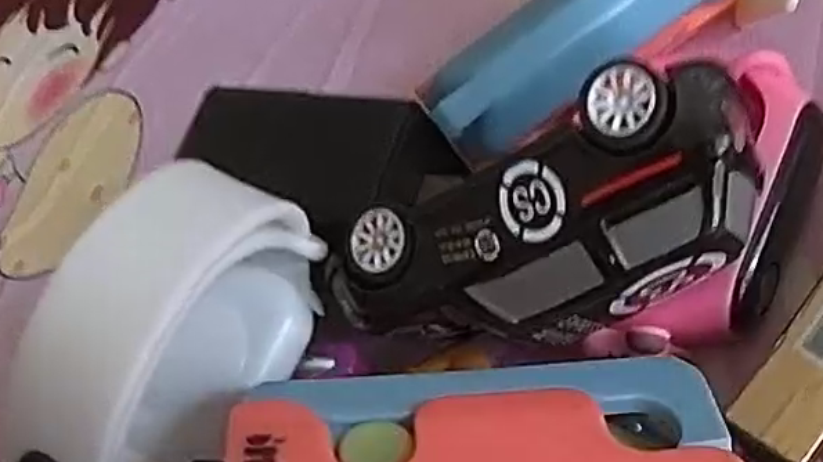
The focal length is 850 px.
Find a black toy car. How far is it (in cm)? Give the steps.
Pixel: (542, 215)
Edge pixels: (363, 327), (755, 119)
Size in the image = √((755 − 363)² + (327 − 119)²) = 444 px
Actual size ≈ 6.7 cm
Distance from the camera = focal length × actual size ÷ size in the image = 850 × 6.7 ÷ 444 = 12.8 cm
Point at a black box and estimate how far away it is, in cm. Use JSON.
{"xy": [295, 158], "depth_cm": 15.2}
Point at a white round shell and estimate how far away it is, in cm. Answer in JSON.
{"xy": [172, 322], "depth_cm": 10.2}
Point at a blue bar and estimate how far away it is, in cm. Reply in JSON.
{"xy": [580, 20], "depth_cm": 14.6}
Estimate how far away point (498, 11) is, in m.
0.197
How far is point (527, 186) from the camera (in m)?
0.119
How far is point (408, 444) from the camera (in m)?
0.108
